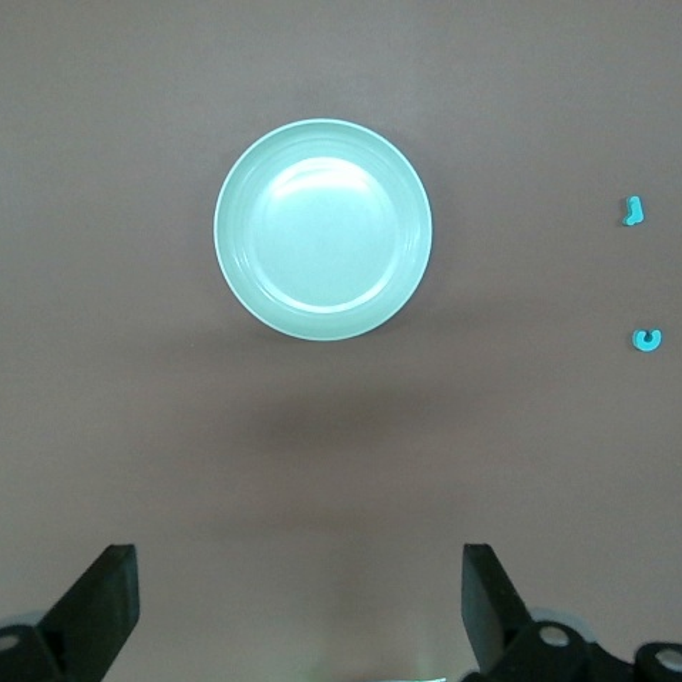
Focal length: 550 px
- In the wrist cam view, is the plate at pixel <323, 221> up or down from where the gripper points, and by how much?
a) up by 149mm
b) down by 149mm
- a)
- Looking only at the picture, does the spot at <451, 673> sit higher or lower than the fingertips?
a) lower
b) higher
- a)
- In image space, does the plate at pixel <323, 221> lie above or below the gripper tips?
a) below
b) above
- b)
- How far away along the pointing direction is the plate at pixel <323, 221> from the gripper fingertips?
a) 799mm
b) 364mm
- b)
